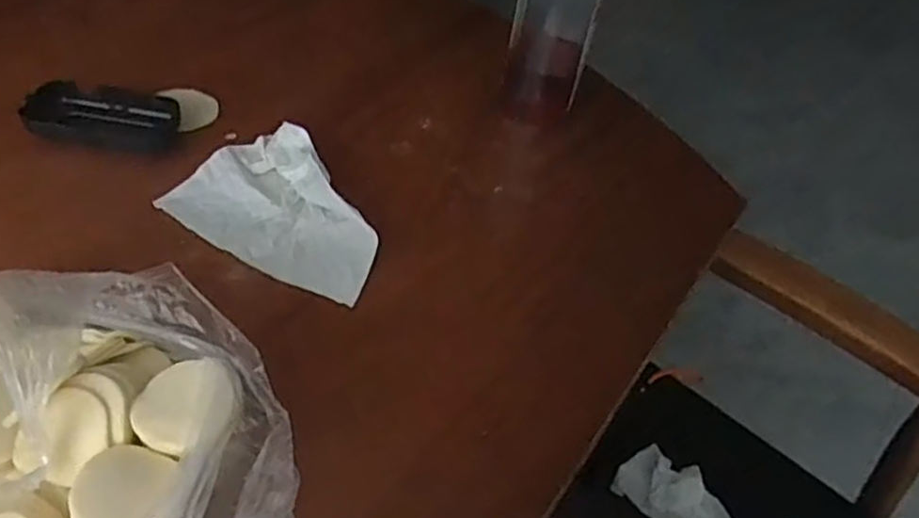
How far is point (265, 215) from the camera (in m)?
0.478
